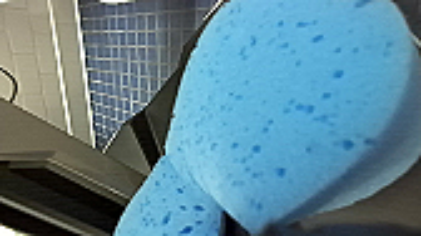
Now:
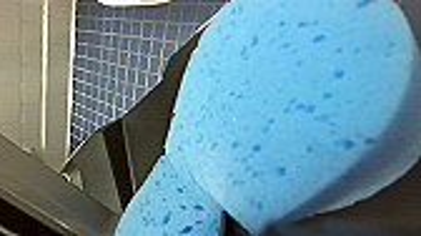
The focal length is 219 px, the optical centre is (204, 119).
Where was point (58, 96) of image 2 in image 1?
[78, 99]
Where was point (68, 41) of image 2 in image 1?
[78, 44]
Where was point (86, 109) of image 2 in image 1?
[104, 106]
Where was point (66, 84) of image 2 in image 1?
[82, 86]
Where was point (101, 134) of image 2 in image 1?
[129, 126]
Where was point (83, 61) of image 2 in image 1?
[95, 62]
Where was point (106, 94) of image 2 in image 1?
[121, 89]
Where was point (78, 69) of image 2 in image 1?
[92, 70]
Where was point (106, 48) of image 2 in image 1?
[115, 47]
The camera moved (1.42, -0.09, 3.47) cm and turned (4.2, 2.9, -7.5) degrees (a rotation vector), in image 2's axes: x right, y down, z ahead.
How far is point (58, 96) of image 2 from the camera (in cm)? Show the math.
Same point in image 1: (78, 99)
Lens distortion: small
With the camera's turn undone = (78, 99) rotated by (-4.2, -2.9, 7.5) degrees = (67, 97)
Disparity in x = 67 - 58 = 9 px, too small to triangulate
Depth: about 99.5 cm
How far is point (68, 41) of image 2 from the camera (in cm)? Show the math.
Same point in image 1: (78, 44)
Lens distortion: small
With the camera's turn undone = (78, 44) rotated by (-4.2, -2.9, 7.5) degrees = (76, 43)
Disparity in x = 76 - 68 = 8 px, too small to triangulate
Depth: about 97.4 cm
